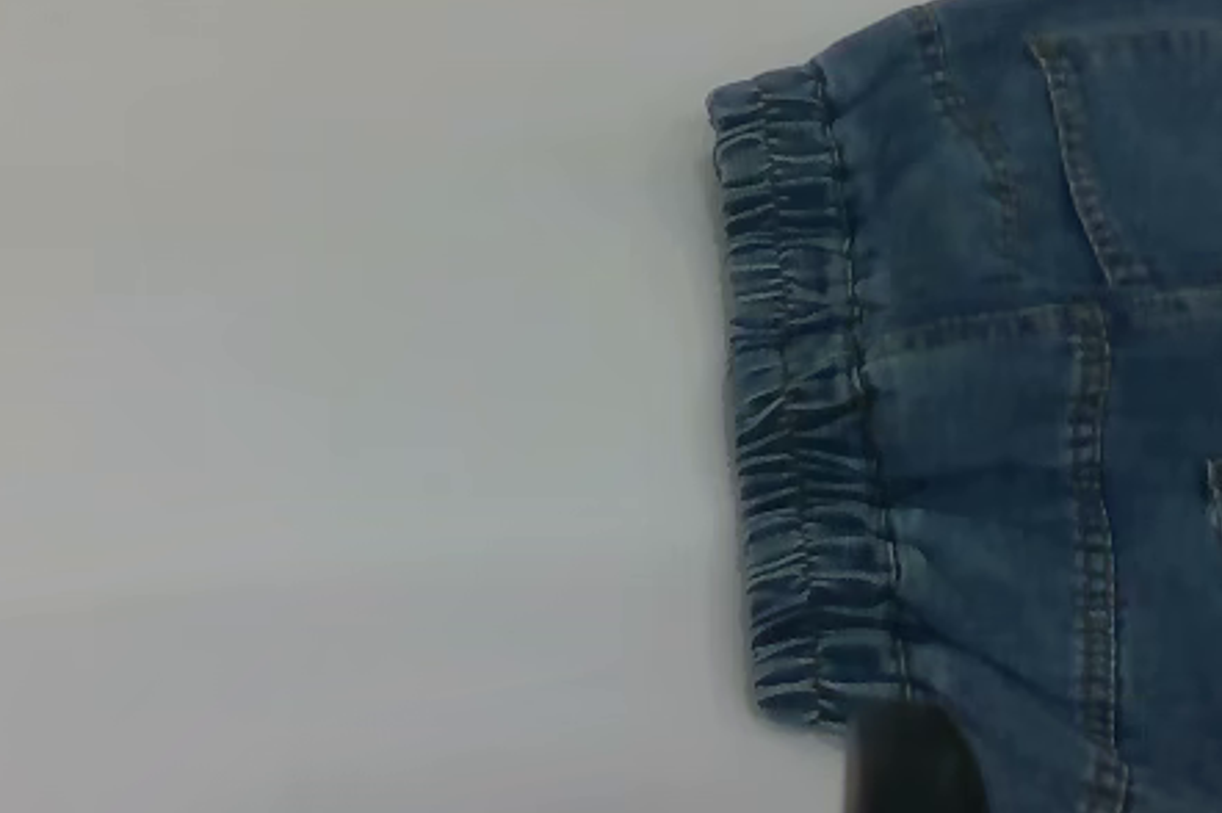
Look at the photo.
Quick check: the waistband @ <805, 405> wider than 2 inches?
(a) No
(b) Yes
a
